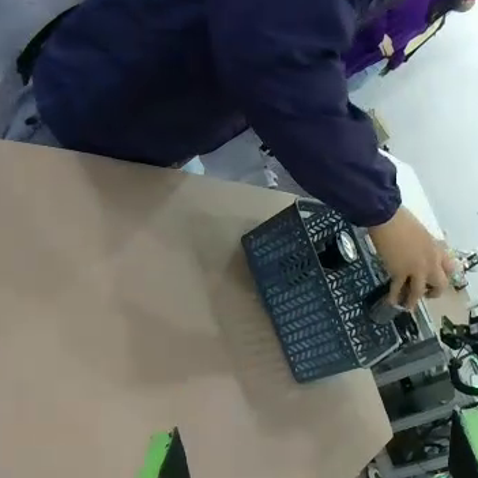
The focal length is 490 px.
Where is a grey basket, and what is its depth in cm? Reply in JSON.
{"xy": [328, 335], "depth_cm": 77.5}
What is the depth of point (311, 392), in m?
0.847
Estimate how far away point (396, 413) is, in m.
2.713
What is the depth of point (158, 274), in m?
0.643
